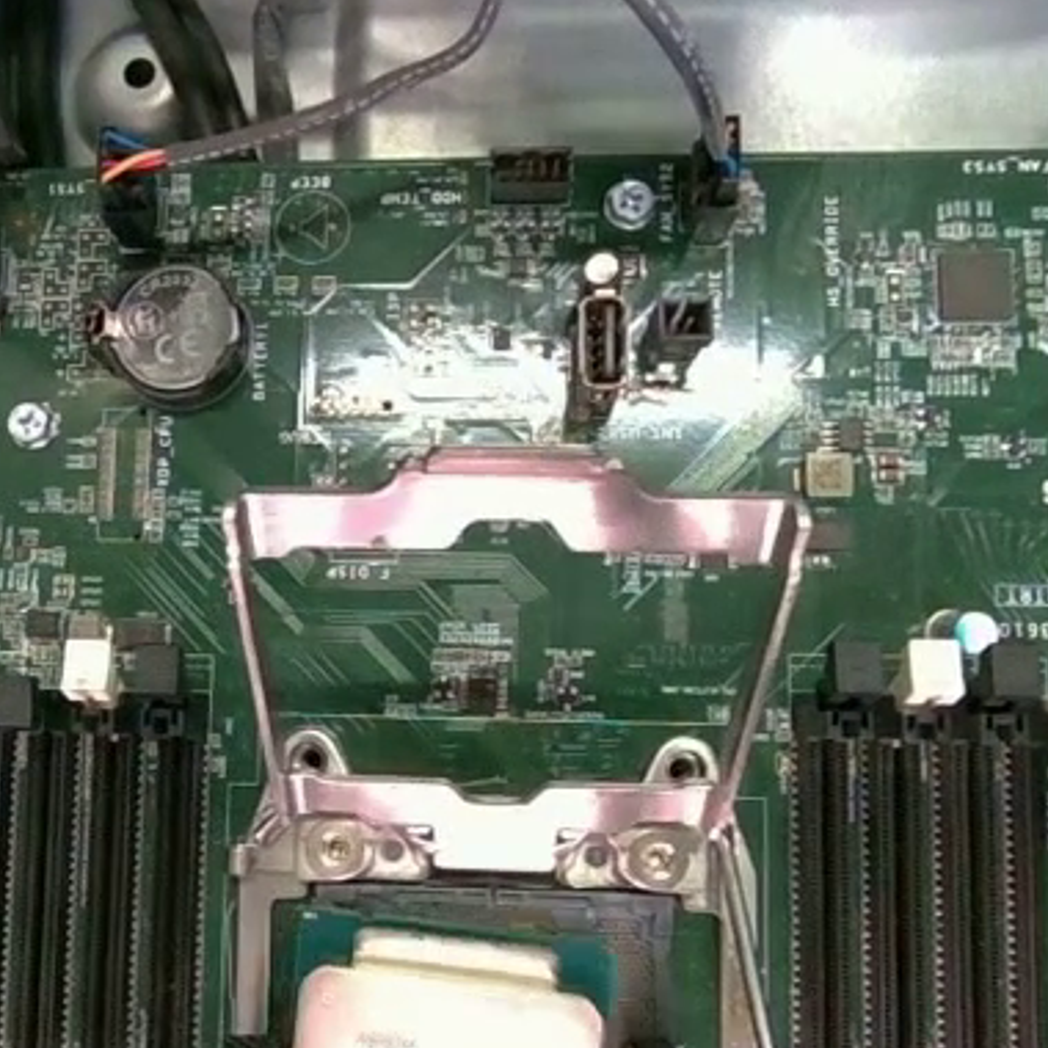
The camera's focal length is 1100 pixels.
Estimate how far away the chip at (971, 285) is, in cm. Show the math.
Actual size ≈ 1.2 cm
Endpoints: (936, 285), (1013, 285)
Size in pixels = 1013 - 936 = 77 px
Distance = focal length * actual size / size in pixels = 1100 * 1.2 / 77 = 17.1 cm
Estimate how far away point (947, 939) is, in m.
0.153
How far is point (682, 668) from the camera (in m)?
0.164
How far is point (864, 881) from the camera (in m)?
0.155
